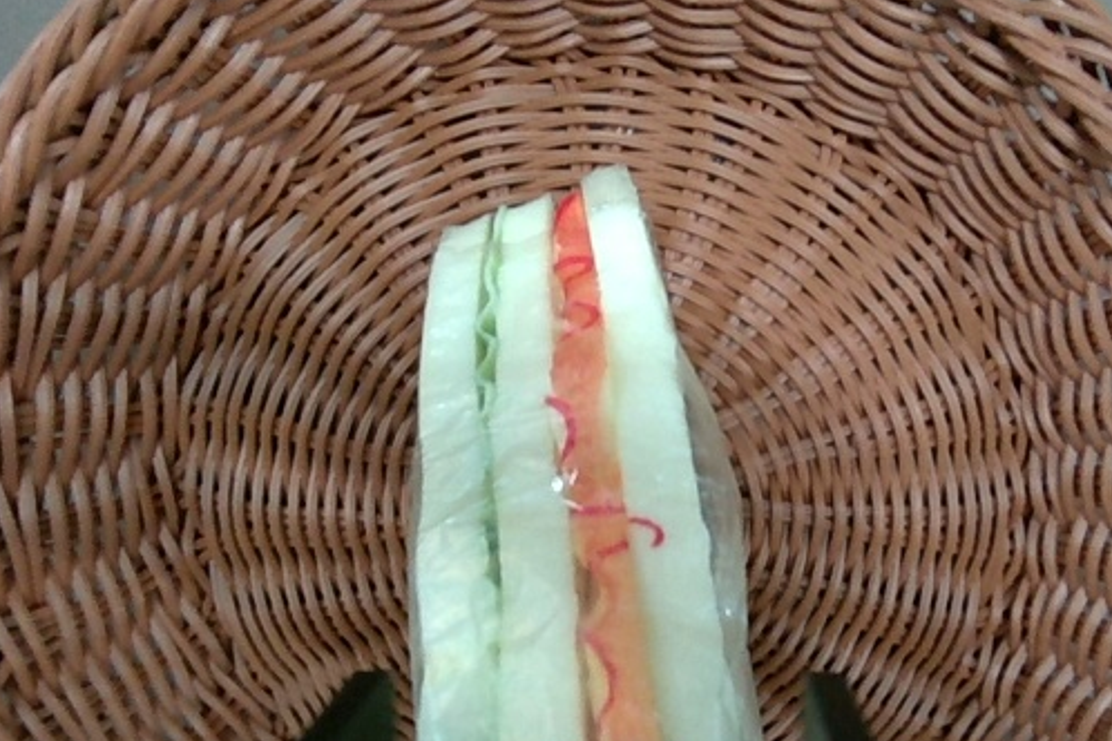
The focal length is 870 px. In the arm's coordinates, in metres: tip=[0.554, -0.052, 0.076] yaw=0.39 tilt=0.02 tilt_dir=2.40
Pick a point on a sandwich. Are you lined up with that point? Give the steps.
Sandwich: at (579, 592)
Spot straight below the gripper: (605, 701)
Gap right in the image ≈ -0.002 m
Gap up in the image ≈ 0.030 m
Image right, in the arm's axes = (cos(yaw), sin(yaw)) = (cos(0.39), sin(0.39)) = (0.925, 0.380)
Image up, in the arm's axes = (-sin(yaw), cos(yaw)) = (-0.380, 0.925)
Move = gap right × image right + gap up × image up = -0.002 × (0.925, 0.380) + 0.030 × (-0.380, 0.925) = (-0.013, 0.027) m
New position = tip + move = (0.554, -0.052) + (-0.013, 0.027) = (0.541, -0.025) m
Length of the move = √((-0.013)² + 0.027²) = 0.030 m
Lined up (within 0.02 m)? 0.030 ≥ 0.02, so no
